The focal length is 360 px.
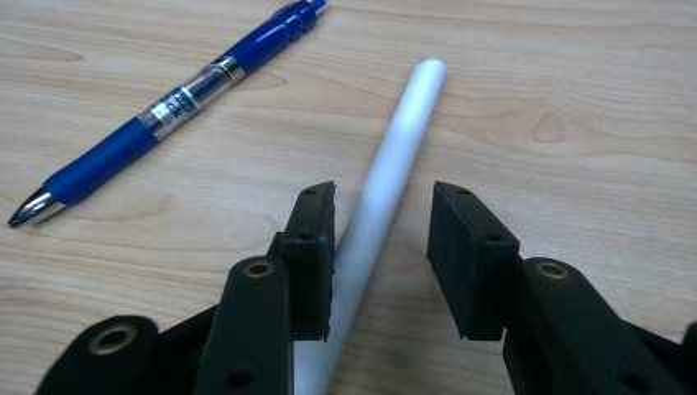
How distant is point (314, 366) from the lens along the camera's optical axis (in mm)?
91

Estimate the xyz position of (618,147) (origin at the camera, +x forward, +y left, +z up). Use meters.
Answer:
(0.128, -0.098, 0.018)

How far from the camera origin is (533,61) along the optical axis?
147mm

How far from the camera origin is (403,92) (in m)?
0.13

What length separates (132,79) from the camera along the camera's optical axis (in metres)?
0.15

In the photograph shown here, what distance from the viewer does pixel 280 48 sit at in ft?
0.51

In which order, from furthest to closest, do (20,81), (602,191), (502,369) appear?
(20,81) → (602,191) → (502,369)

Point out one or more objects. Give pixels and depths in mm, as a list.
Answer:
- blue pen [166, 107]: 134 mm
- white pen [403, 124]: 123 mm

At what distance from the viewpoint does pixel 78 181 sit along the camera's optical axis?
0.12 meters

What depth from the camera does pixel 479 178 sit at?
0.411 feet

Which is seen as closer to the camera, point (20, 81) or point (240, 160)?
point (240, 160)

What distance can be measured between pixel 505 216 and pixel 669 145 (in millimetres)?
68

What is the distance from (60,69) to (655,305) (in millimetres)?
245

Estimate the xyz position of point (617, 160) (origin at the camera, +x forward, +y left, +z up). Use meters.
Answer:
(0.125, -0.095, 0.013)

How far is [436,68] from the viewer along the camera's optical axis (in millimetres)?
133

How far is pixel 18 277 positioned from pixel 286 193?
0.09 metres

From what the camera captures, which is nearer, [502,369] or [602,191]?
[502,369]

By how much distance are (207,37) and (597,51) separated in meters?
0.17
